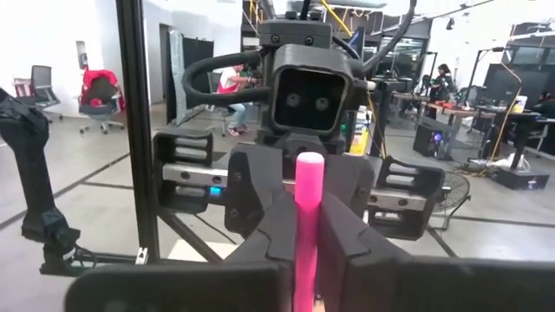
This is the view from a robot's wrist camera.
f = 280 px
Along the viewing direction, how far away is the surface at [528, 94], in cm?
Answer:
403.7 cm
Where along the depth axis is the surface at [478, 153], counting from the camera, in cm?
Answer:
489.8 cm
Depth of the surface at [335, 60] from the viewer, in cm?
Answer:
17.7 cm
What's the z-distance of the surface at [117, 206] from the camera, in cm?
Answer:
264.3 cm
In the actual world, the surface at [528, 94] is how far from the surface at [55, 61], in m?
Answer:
7.528 m
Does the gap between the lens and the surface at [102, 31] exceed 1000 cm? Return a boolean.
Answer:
false
